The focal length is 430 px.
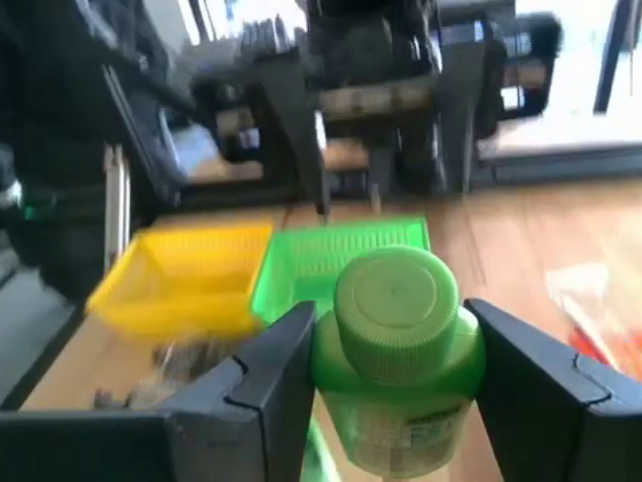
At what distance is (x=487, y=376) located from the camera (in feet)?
0.28

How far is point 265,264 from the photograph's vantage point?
0.39 m

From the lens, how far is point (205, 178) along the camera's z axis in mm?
643

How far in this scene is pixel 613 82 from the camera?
2117mm

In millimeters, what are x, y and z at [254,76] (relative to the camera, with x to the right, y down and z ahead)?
(-31, -78, 208)

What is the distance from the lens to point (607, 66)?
2.03m

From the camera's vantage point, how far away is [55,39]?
0.47 metres

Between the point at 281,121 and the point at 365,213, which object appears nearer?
the point at 281,121

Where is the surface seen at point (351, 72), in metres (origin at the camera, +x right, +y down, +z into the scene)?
(0.016, -0.087, 0.222)

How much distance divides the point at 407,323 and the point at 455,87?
6.17 inches

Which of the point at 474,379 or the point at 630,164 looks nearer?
the point at 474,379

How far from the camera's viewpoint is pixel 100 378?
1.304ft

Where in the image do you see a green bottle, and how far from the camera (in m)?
[395,350], 0.065 m

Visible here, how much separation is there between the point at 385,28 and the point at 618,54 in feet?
7.92

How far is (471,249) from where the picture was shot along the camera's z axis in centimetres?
44.7

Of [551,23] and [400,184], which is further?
[400,184]

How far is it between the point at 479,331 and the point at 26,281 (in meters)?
2.34

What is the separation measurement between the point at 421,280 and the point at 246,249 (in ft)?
1.33
